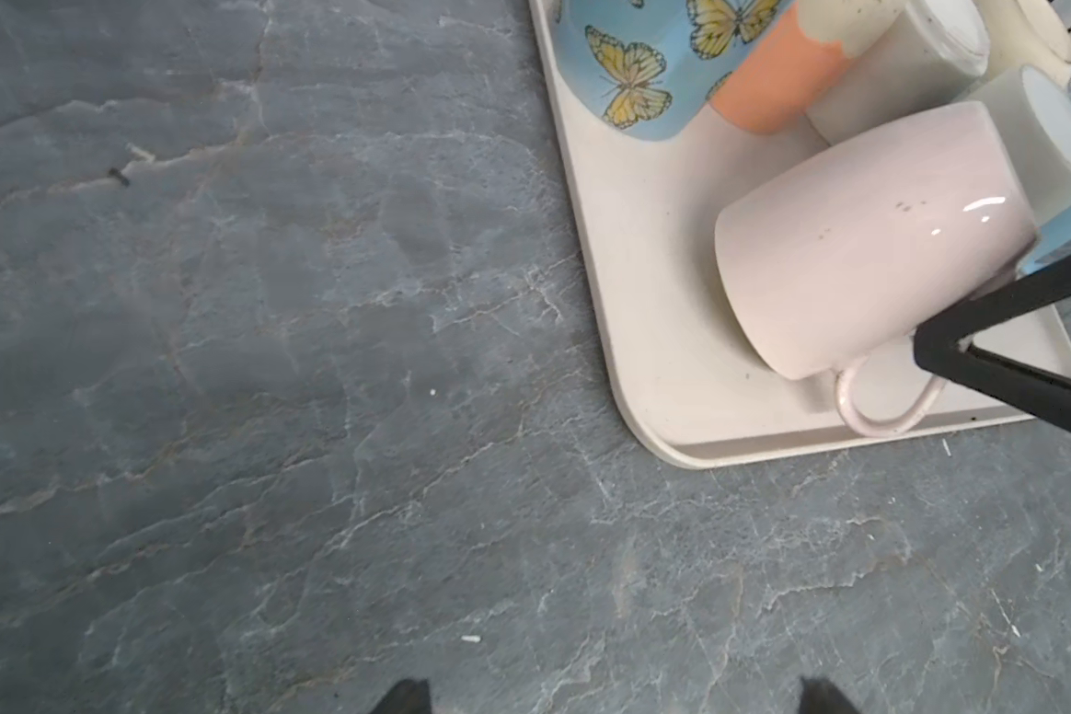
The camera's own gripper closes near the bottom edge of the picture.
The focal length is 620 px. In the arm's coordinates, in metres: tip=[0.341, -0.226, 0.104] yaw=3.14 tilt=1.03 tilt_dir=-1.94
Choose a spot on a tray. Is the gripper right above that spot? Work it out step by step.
Tray: pixel (600, 270)
Where the gripper would land: (424, 702)
Gap right in the image ≈ 0.046 m
Gap up in the image ≈ 0.138 m
Image right, in the arm's axes = (cos(yaw), sin(yaw)) = (cos(3.14), sin(3.14)) = (-1.000, 0.002)
Image up, in the arm's axes = (-sin(yaw), cos(yaw)) = (-0.002, -1.000)
Move = gap right × image right + gap up × image up = 0.046 × (-1.000, 0.002) + 0.138 × (-0.002, -1.000) = (-0.046, -0.138) m
New position = tip + move = (0.341, -0.226) + (-0.046, -0.138) = (0.295, -0.364) m
Length of the move = √((-0.046)² + (-0.138)²) = 0.145 m
Lined up (within 0.02 m)? 0.145 ≥ 0.02, so no
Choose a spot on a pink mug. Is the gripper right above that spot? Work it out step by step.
Pink mug: pixel (866, 250)
Where the gripper would land: (424, 702)
Gap right in the image ≈ 0.120 m
Gap up in the image ≈ 0.135 m
Image right, in the arm's axes = (cos(yaw), sin(yaw)) = (cos(3.14), sin(3.14)) = (-1.000, 0.002)
Image up, in the arm's axes = (-sin(yaw), cos(yaw)) = (-0.002, -1.000)
Move = gap right × image right + gap up × image up = 0.120 × (-1.000, 0.002) + 0.135 × (-0.002, -1.000) = (-0.120, -0.135) m
New position = tip + move = (0.341, -0.226) + (-0.120, -0.135) = (0.221, -0.361) m
Length of the move = √((-0.120)² + (-0.135)²) = 0.181 m
Lined up (within 0.02 m)? 0.181 ≥ 0.02, so no
